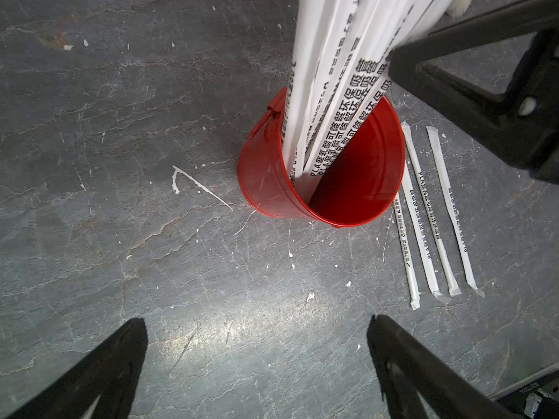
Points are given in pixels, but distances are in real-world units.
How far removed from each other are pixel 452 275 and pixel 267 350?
0.283m

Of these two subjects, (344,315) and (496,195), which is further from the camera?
(496,195)

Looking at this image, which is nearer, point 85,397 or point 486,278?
point 85,397

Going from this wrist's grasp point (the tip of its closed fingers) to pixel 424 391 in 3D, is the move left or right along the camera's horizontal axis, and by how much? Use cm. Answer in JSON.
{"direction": "right", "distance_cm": 5.0}

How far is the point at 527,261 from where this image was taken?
42.9cm

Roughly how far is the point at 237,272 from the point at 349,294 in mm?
140

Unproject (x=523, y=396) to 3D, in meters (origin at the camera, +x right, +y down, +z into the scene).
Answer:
(0.372, 0.269, 0.409)

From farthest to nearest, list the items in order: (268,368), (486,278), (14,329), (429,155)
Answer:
1. (486,278)
2. (429,155)
3. (268,368)
4. (14,329)

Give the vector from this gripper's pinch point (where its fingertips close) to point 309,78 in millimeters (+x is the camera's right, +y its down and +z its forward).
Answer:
(23, -107, 18)

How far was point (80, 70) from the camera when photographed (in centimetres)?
18.5

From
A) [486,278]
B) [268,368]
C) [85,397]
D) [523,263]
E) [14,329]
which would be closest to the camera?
[85,397]

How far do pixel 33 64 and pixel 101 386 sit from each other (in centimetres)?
24.4

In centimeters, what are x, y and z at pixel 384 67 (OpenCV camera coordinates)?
(5.7, -7.4, 13.3)

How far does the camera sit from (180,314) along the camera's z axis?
0.717 ft

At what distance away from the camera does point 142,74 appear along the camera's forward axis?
0.668ft

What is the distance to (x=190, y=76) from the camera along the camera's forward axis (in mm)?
220

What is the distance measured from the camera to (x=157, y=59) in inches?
8.21

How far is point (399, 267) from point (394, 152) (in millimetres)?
197

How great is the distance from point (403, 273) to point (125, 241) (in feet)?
1.071

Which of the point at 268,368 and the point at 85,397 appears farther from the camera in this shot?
the point at 268,368

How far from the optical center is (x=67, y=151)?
182 millimetres

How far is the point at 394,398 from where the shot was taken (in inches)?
3.54

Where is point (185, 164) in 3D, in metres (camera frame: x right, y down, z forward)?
(-0.092, -0.041, 0.219)

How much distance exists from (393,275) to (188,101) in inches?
12.18

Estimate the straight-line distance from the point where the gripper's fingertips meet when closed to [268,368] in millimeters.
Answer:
191

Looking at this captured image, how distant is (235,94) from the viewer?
238 millimetres

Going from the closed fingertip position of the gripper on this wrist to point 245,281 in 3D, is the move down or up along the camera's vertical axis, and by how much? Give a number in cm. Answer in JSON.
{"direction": "down", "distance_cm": 2.2}
